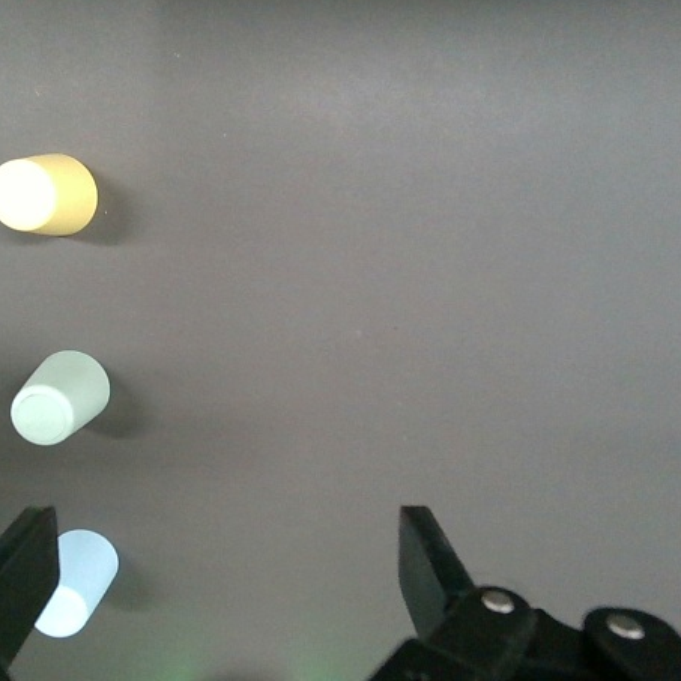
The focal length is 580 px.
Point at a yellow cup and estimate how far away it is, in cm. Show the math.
Location: (42, 193)
Edge pixels: (42, 155), (42, 233)
Size in the image = 233 - 155 = 78 px
Actual size ≈ 6.6 cm
Depth = focal length × actual size / size in the image = 580 × 6.6 / 78 = 49.1 cm
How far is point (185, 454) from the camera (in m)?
0.61
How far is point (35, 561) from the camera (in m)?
0.14
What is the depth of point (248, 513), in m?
0.62
